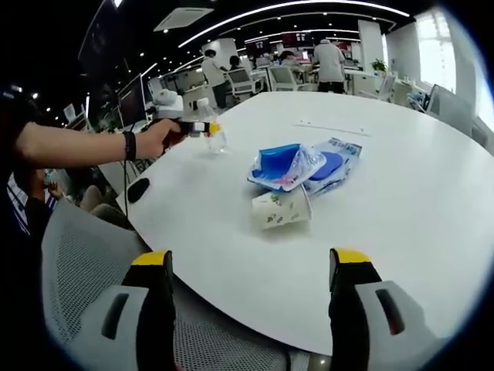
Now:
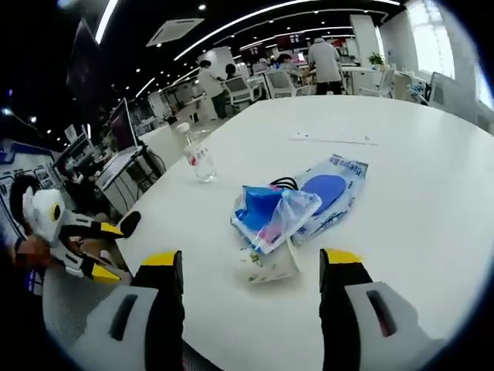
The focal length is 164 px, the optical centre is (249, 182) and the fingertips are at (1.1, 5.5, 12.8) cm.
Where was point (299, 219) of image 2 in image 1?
[311, 168]
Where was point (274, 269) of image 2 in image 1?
[291, 208]
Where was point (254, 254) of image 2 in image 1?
[274, 196]
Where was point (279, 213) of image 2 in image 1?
[296, 161]
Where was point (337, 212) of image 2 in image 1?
[336, 179]
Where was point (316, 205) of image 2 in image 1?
[322, 162]
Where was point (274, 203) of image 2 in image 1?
[291, 155]
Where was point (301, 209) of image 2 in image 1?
[312, 160]
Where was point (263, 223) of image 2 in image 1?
[280, 175]
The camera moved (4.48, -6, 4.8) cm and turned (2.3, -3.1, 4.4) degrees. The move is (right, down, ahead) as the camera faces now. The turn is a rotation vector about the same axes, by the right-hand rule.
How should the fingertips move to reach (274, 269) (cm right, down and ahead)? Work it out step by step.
Same point in image 1: (291, 208)
Lens distortion: too large to triangulate
Depth by eye ≈ 17.1 cm
Right of the camera ≈ 2.9 cm
Down from the camera ≈ 10.2 cm
From the fingertips = (right, down, depth) - fingertips = (2.9, 10.2, 17.1) - (1.1, 5.5, 12.8) = (1.8, 4.7, 4.3) cm
Is that point where the fingertips would close? no
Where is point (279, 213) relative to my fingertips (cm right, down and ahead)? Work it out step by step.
Same point in image 1: (296, 161)
Lens distortion: small
Corrected for the turn = (296, 161) rotated by (-2.3, 3.1, -4.4) degrees = (304, 163)
Disparity in y = 163 - 213 = -50 px
Pixels from centre = 163 - 182 = -19 px
Depth = (focal length × move down - pixels from centre × move ahead) / disparity = (164 × (-6) - (-19) × 4.8) / (-50) = (-984 - (-91.2)) / (-50) = -892.8 / (-50) = 17.9 cm
Right of the camera = (x - centre x) × depth / focal length = (279 - 249) × 17.9 / 164 = 3.3 cm
Down from the camera = (y - centre y) × depth / focal length = (213 - 182) × 17.9 / 164 = 3.4 cm
From the fingertips = (right, down, depth) - fingertips = (3.3, 3.4, 17.9) - (1.1, 5.5, 12.8) = (2.2, -2.1, 5.1) cm
Is that point where the fingertips would close? no
